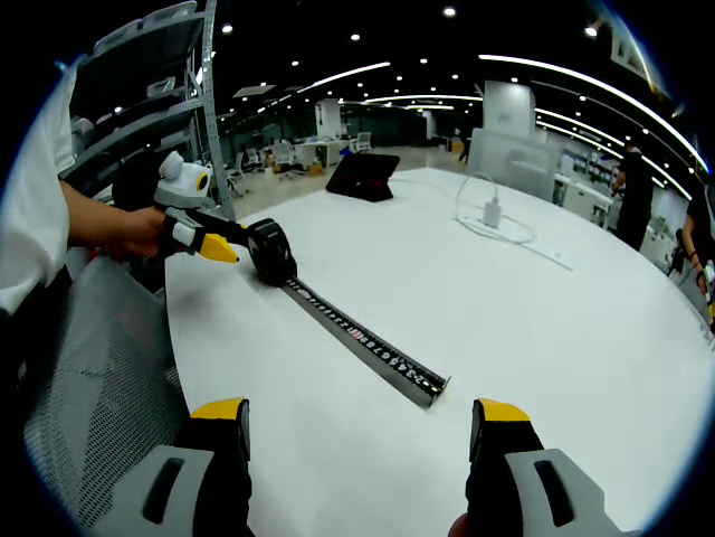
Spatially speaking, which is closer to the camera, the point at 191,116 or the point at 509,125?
the point at 191,116

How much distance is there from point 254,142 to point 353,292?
6260mm

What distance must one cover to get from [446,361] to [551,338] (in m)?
0.152

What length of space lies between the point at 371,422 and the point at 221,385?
0.493 feet

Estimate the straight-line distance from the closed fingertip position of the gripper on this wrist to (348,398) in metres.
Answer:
0.076

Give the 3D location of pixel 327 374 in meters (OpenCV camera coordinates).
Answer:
(-0.031, 0.085, 0.208)

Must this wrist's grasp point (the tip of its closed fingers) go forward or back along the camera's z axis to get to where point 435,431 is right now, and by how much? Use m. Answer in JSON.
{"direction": "forward", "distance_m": 0.034}

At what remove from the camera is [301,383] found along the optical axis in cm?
20.1

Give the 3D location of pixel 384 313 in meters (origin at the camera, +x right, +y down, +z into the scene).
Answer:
(0.028, 0.035, 0.267)

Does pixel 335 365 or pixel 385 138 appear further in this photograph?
pixel 385 138

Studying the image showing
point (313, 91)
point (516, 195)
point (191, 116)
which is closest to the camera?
point (516, 195)

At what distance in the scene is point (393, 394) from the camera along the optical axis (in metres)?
0.190

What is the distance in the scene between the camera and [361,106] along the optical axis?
4738 millimetres

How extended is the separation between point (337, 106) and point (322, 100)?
0.437 metres

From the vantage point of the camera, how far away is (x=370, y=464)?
0.141m

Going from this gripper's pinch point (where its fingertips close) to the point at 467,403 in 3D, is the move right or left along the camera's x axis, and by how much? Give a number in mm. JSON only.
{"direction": "right", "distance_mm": 91}

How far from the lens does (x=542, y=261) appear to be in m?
0.345

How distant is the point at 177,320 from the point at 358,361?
0.283 meters

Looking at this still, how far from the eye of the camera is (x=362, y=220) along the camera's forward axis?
1.519ft

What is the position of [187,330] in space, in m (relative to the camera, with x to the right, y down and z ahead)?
(-0.241, 0.066, 0.260)

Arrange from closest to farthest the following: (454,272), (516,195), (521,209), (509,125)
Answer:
(454,272) → (521,209) → (516,195) → (509,125)

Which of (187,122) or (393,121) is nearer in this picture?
(187,122)

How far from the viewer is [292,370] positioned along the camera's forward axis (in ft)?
0.692

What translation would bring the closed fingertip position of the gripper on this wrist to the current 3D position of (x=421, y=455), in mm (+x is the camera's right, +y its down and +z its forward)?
(44, 73, 19)

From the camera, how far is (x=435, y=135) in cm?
490.4

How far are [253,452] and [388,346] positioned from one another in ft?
0.525

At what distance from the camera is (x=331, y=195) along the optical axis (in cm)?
62.4
